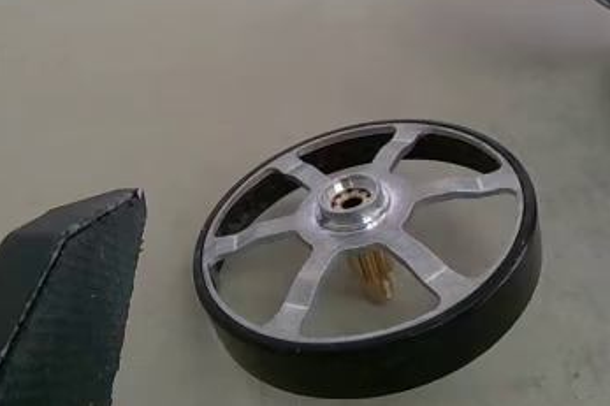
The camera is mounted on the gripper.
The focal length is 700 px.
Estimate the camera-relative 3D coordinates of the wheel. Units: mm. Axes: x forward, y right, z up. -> (166, 13, -13)
